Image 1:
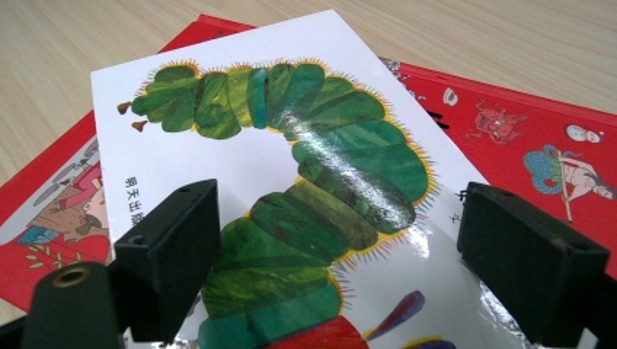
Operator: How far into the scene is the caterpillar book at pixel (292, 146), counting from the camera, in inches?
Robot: approx. 4.8 in
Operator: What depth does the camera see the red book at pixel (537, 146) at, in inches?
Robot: approx. 5.5 in
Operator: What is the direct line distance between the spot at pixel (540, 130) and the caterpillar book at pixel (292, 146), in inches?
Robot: approx. 4.6 in
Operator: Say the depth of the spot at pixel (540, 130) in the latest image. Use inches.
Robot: approx. 5.7 in
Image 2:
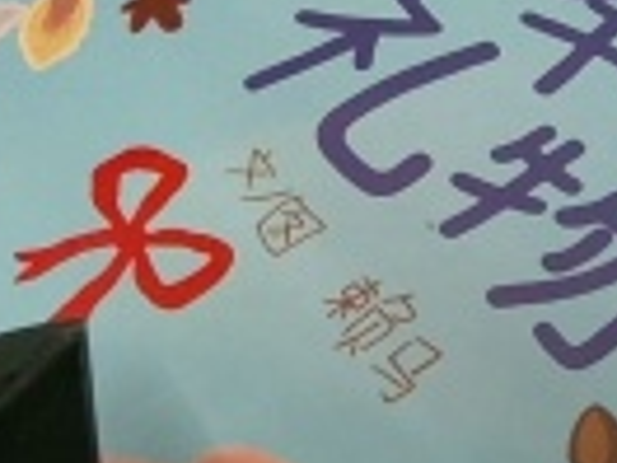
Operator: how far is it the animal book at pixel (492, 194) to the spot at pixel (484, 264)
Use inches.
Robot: approx. 0.4 in
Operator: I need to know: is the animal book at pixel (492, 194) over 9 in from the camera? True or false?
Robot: false
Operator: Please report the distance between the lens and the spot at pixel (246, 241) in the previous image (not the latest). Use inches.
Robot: approx. 4.0 in
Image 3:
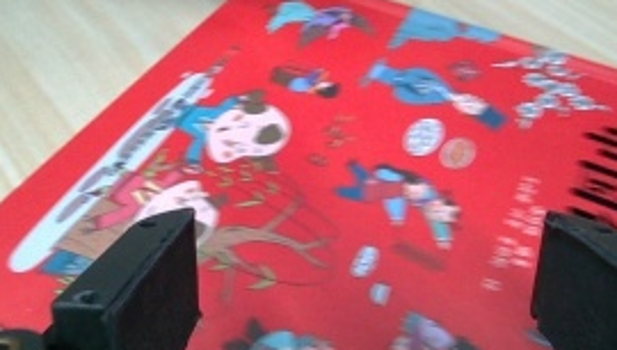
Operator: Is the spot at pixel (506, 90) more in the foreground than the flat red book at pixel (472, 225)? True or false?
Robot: false
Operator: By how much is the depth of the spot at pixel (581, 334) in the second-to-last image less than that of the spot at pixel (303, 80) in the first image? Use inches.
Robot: 1.5 in
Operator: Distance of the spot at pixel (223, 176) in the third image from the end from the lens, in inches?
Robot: approx. 4.1 in
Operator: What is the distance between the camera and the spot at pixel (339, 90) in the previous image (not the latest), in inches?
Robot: approx. 5.0 in
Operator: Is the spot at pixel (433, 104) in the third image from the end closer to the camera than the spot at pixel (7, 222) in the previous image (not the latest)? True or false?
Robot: false
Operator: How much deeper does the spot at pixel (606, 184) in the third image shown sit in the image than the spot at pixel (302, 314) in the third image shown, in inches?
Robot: approx. 0.9 in
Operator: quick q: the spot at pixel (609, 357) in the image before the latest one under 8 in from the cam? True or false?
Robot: true
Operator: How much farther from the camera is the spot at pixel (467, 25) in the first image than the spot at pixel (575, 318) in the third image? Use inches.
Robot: 5.3 in
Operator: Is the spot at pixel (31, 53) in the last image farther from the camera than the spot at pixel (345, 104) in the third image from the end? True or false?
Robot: true
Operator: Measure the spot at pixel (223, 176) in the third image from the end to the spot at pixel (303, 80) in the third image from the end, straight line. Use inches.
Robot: approx. 2.5 in
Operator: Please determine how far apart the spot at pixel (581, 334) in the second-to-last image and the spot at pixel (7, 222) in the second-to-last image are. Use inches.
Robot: approx. 2.6 in
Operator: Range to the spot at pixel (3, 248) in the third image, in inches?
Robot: approx. 5.4 in
